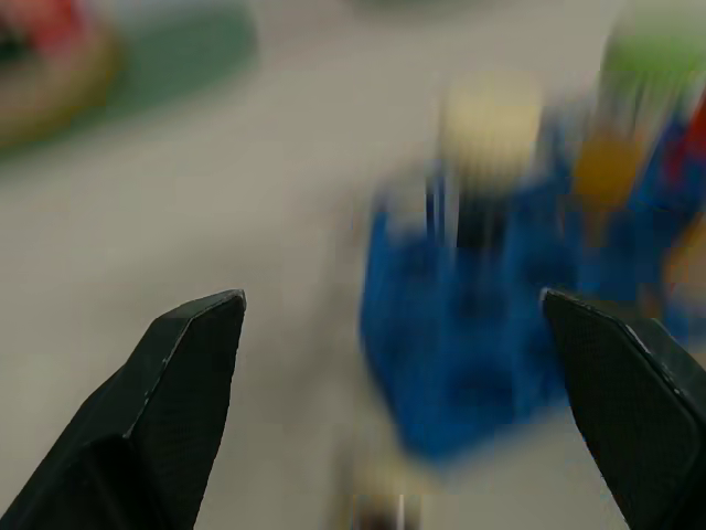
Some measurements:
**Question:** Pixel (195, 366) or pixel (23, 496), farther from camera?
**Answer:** pixel (195, 366)

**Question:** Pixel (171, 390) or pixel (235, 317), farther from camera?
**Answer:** pixel (235, 317)

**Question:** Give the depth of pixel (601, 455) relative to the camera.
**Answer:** 79 millimetres

